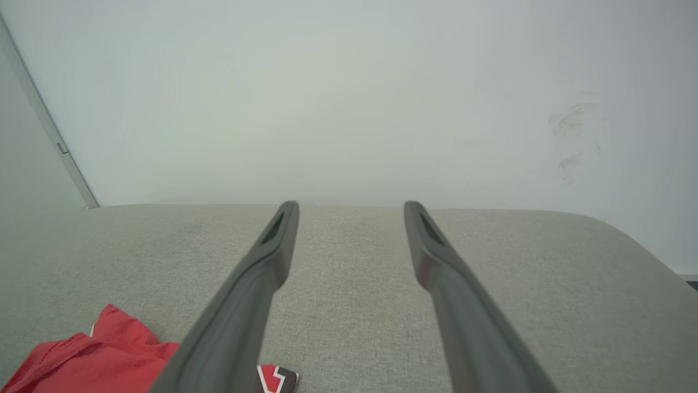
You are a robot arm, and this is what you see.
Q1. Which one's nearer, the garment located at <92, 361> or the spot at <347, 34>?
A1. The garment located at <92, 361>.

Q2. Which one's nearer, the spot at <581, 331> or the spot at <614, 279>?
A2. The spot at <581, 331>.

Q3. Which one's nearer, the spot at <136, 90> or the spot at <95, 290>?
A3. The spot at <95, 290>.

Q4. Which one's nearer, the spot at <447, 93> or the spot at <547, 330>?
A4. The spot at <547, 330>.

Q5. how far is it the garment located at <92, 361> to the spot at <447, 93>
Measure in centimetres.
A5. Approximately 67 centimetres.

